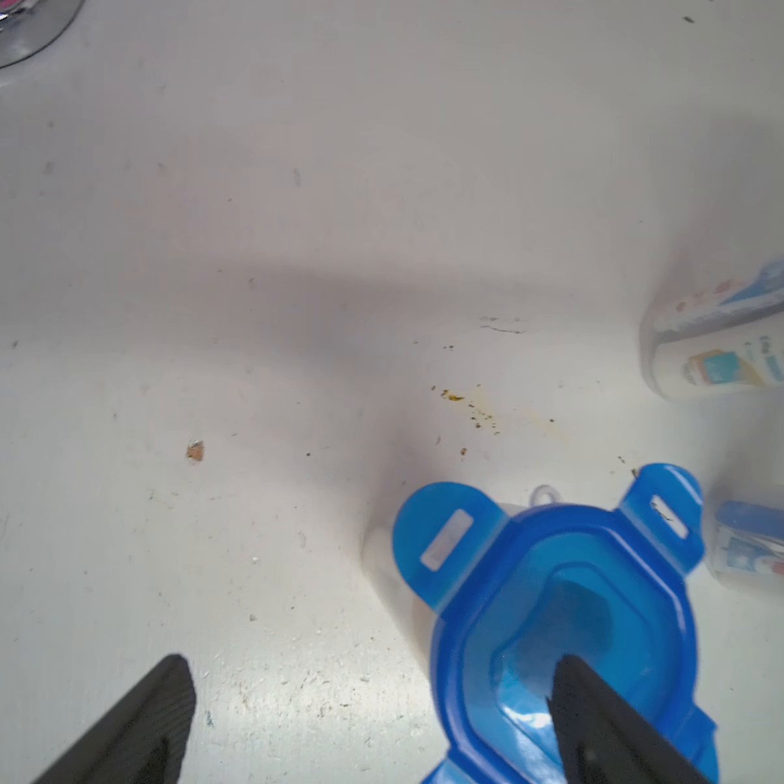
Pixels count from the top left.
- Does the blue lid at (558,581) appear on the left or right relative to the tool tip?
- Right!
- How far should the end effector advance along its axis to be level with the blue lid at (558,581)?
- The blue lid at (558,581) is 0.037 m ahead.
